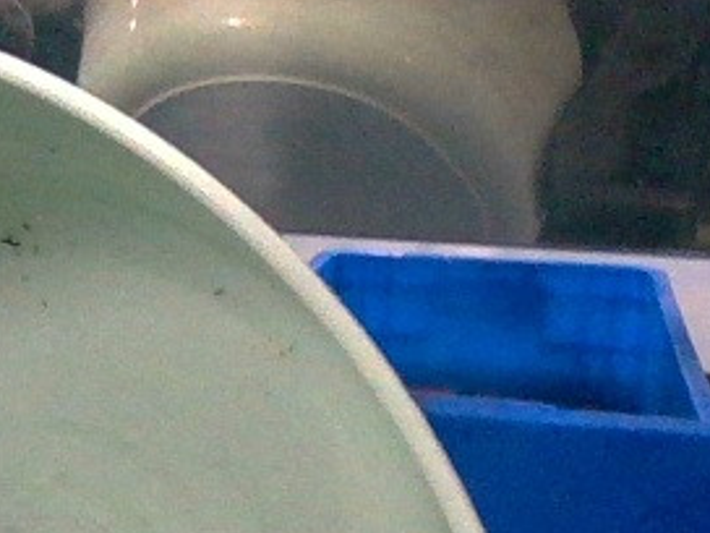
the point at (664, 322) camera depth (mm): 831
the point at (659, 299) camera depth (mm): 868
point-to-point distance the point at (155, 320)–the point at (254, 393) (mm): 12
the point at (225, 354) distance from lens (mm): 101
measured depth of the point at (79, 529) (mm): 113
